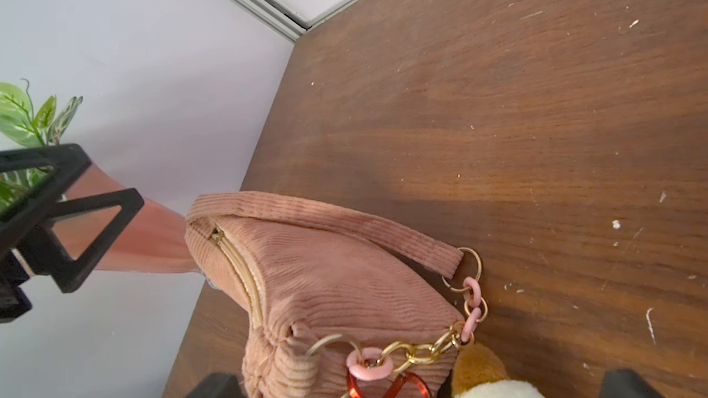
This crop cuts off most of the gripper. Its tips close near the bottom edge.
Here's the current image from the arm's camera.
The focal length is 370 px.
Lining my fingers up with the bag at (302, 258) takes a sideways move of 68 millimeters left.
Relative to the end effector, the pink bead at (365, 373) falls on the left.
The forward distance from the fingertips along the tool axis to the pink bead at (365, 373) is 65 millimeters.
